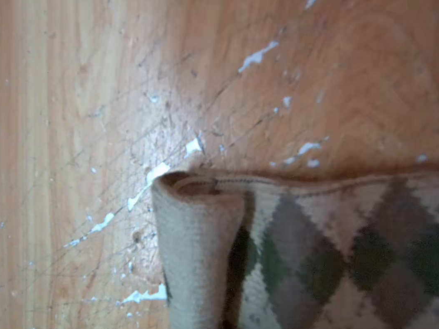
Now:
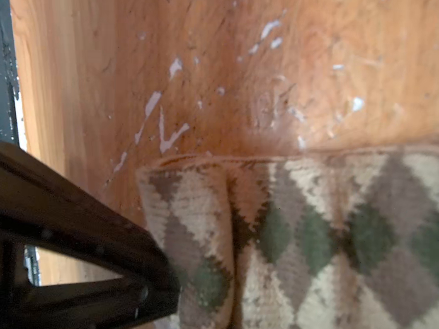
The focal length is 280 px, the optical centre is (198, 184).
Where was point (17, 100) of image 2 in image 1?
out of view
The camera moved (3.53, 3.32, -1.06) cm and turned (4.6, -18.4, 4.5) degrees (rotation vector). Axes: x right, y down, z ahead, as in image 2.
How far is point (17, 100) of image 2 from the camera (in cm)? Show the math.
In image 1: out of view, so can't triangulate
Estimated depth ≈ 18.0 cm
